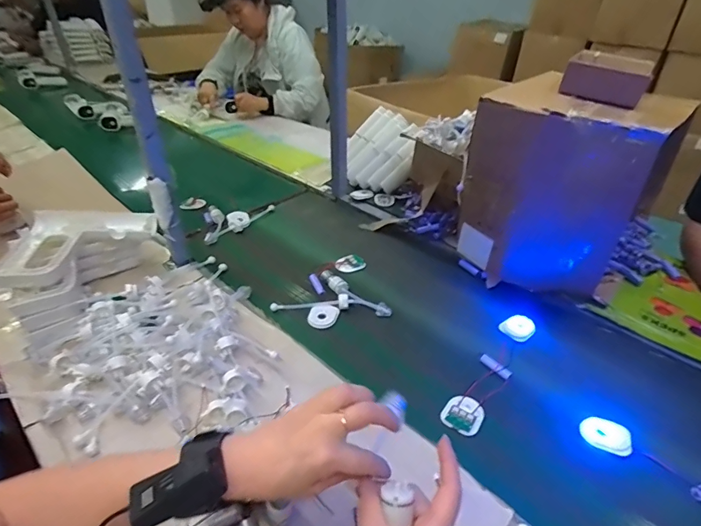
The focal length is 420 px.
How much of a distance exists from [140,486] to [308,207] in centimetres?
82.8

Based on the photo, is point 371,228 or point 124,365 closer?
point 124,365

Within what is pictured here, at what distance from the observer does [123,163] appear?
1751mm

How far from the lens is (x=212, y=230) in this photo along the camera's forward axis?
0.950 m

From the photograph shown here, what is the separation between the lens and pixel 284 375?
2.138 ft

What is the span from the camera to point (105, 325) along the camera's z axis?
2.055 feet

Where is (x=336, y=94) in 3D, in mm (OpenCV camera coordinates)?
(-34, -389, 980)

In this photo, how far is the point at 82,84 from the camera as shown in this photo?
2155 millimetres

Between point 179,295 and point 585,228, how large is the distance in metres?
0.689

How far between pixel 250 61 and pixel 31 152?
34.04 inches

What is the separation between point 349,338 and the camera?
0.713 metres

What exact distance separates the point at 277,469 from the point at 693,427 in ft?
2.140

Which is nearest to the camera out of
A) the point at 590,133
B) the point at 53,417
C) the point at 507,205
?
the point at 53,417

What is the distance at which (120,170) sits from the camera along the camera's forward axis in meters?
1.832

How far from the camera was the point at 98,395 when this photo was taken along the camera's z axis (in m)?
0.566

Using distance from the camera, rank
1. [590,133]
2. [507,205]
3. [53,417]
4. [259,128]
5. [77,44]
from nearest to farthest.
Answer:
[53,417] < [590,133] < [507,205] < [259,128] < [77,44]

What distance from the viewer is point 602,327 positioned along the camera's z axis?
2.401 feet

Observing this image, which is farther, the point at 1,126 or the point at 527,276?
the point at 1,126

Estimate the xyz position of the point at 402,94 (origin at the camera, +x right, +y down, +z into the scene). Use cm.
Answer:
(18.9, -61.3, 154.6)

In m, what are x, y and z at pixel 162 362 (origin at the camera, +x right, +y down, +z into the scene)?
(-0.260, 0.138, 0.585)

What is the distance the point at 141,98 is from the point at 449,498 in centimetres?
68.8

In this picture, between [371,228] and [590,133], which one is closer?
[590,133]

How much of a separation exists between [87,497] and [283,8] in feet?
5.646
